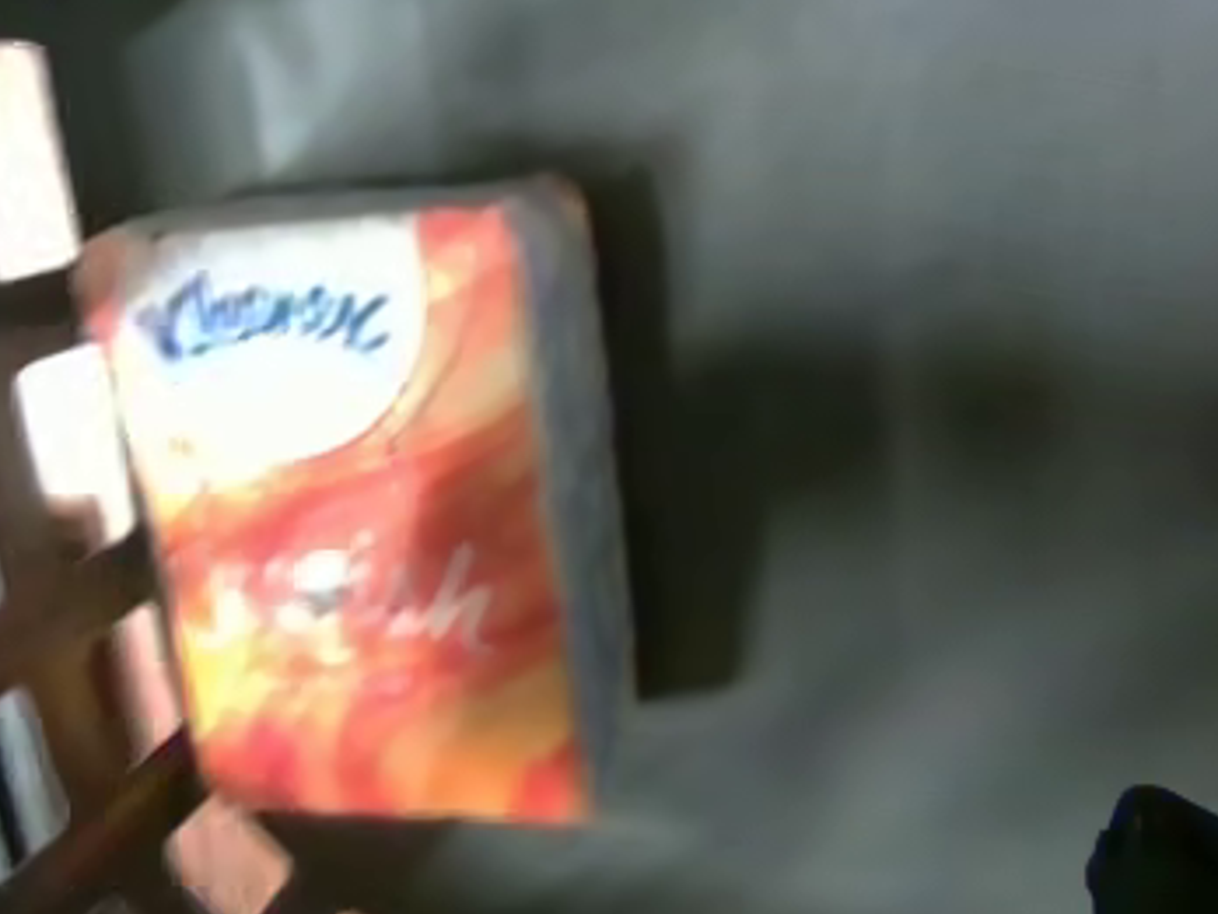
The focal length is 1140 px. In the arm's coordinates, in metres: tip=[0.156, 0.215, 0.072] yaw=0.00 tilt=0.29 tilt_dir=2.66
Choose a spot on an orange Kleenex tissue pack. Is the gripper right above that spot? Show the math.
Orange Kleenex tissue pack: at (379, 506)
Going straight down, the gripper lands at: (598, 658)
Error right in the image ~ -0.023 m
Error up in the image ~ 0.018 m
Image right, in the arm's axes = (cos(yaw), sin(yaw)) = (cos(0.00), sin(0.00)) = (1.000, 0.000)
Image up, in the arm's axes = (-sin(yaw), cos(yaw)) = (0.000, 1.000)
Move = error right * image right + error up * image up = -0.023 * (1.000, 0.000) + 0.018 * (0.000, 1.000) = (-0.023, 0.018) m
Goal = tip + move = (0.156, 0.215) + (-0.023, 0.018) = (0.133, 0.233) m
Distance to move = sqrt((-0.023)**2 + 0.018**2) = 0.029 m
Lined up (within 0.02 m)? 0.029 >= 0.02, so no
